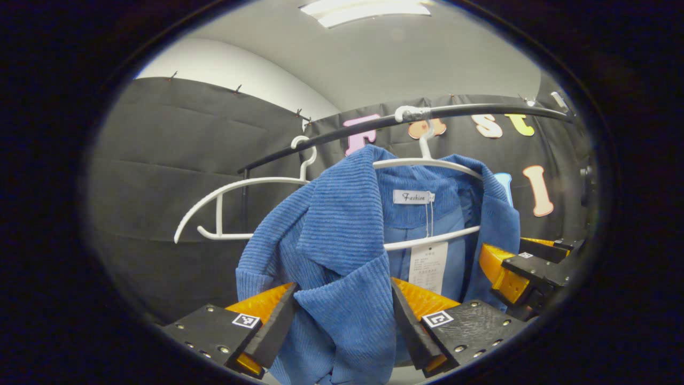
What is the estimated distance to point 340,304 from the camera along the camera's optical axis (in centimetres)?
11.4

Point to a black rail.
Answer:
[481, 111]

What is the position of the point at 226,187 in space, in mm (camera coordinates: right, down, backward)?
(-155, -12, -192)

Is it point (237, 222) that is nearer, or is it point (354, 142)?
point (237, 222)

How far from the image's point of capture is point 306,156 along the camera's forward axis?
122.0cm

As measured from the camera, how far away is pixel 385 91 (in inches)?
80.50

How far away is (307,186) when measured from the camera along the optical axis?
15.8 cm

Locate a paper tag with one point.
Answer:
(428,264)

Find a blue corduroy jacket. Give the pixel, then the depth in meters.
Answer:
(342, 235), 0.130 meters

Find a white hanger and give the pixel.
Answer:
[428,160]

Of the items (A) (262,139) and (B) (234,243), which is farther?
(A) (262,139)

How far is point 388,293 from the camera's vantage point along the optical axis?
0.11 metres

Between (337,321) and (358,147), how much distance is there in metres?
1.07

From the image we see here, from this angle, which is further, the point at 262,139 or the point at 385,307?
the point at 262,139

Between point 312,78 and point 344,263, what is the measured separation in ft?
8.52

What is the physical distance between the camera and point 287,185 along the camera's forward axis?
113.9cm

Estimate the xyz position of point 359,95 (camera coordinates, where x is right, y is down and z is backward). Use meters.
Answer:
(0.290, -1.754, -2.221)

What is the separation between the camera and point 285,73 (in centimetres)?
153.5

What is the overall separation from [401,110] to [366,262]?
224 mm

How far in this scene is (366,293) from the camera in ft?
0.36

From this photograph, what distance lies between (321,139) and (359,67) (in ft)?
7.25
